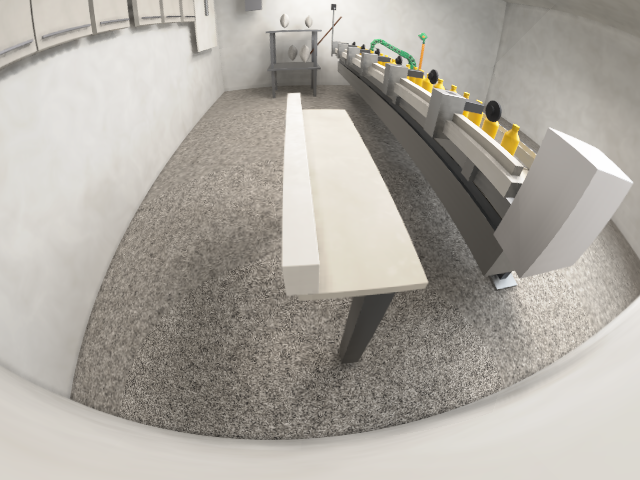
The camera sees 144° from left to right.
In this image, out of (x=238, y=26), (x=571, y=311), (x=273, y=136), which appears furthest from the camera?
(x=238, y=26)

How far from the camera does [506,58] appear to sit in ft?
14.49

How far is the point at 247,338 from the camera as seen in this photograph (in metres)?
1.44

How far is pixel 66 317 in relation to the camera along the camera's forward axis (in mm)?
1124

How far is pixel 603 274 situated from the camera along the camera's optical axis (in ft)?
5.62

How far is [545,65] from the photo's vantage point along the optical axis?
10.700 feet

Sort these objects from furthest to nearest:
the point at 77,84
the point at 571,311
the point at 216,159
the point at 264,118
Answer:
the point at 264,118, the point at 216,159, the point at 571,311, the point at 77,84

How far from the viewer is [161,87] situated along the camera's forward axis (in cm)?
247.2

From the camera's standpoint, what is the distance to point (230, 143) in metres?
3.19

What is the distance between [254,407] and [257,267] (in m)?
0.97

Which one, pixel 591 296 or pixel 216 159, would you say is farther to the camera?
pixel 216 159

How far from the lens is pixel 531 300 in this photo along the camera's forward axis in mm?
1589

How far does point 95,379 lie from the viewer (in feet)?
3.54

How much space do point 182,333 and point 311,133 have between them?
145.3 cm

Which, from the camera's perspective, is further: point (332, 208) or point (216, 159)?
point (216, 159)

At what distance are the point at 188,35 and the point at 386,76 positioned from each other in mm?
3603

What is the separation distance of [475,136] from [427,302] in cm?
112.3

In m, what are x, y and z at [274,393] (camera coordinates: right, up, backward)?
(-0.251, -0.848, -1.220)

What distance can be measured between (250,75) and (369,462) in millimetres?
6781

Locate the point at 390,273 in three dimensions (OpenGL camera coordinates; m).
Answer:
(0.190, -0.090, -0.665)

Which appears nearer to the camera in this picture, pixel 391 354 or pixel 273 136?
pixel 391 354

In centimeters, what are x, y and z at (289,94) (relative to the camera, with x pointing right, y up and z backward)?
(-19.1, 91.0, -141.1)

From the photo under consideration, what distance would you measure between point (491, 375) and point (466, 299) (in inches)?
23.59
